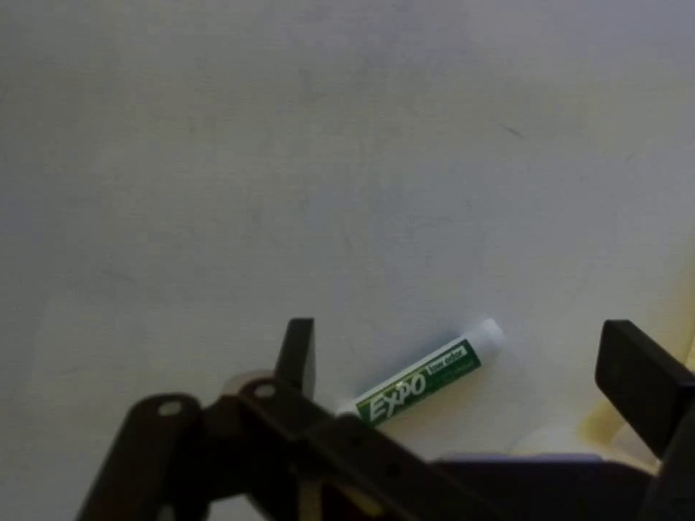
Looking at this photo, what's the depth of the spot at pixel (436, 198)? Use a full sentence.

Along the camera's viewing axis, the spot at pixel (436, 198) is 26.8 cm out.

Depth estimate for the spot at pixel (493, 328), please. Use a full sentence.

The spot at pixel (493, 328) is at a depth of 27.5 cm.

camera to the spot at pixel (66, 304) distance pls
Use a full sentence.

Measured from the camera, the spot at pixel (66, 304) is 26.6 cm away.

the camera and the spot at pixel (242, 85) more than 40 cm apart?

No.

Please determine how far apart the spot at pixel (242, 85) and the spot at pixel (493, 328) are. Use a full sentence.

The 3D distance between the spot at pixel (242, 85) and the spot at pixel (493, 328) comes to 17.6 cm.

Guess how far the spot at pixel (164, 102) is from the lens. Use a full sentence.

Looking through the camera, the spot at pixel (164, 102) is about 25.9 cm away.

